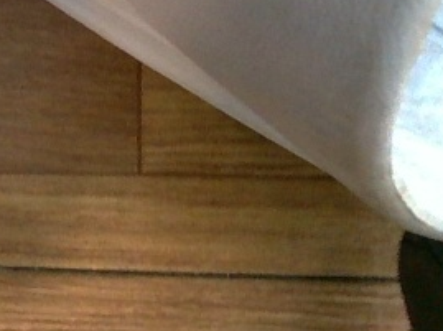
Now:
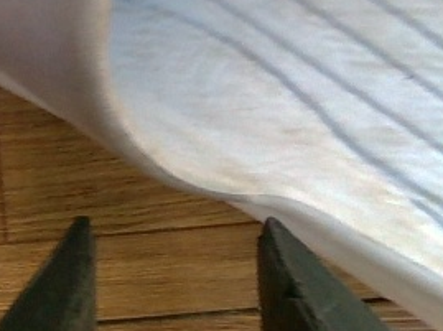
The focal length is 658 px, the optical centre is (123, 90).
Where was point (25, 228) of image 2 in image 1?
[163, 158]
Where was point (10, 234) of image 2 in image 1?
[145, 164]
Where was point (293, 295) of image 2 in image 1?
on the gripper
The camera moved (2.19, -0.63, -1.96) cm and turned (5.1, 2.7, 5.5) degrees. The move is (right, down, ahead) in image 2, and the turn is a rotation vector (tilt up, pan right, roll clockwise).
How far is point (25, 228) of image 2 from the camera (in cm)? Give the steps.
In image 1: (163, 158)
Lens distortion: small
With the camera's turn undone = (163, 158) rotated by (-5.1, -2.7, -5.5) degrees = (142, 215)
Shift in x = 142 - 25 = 117 px
Pixels from centre = 142 - 123 = 19 px
Depth = (focal length * move right - pixels from centre * move ahead) / shift = (658 * 2.19 - 19 * (-1.96)) / 117 = (1441.02 - (-37.24)) / 117 = 1478.26 / 117 = 12.6 cm
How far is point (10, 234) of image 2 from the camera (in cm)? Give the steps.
In image 1: (145, 164)
Lens distortion: small
With the camera's turn undone = (145, 164) rotated by (-5.1, -2.7, -5.5) degrees = (124, 223)
Shift in x = 124 - 10 = 114 px
Pixels from centre = 124 - 123 = 1 px
Depth = (focal length * move right - pixels from centre * move ahead) / shift = (658 * 2.19 - 1 * (-1.96)) / 114 = (1441.02 - (-1.96)) / 114 = 1442.98 / 114 = 12.7 cm
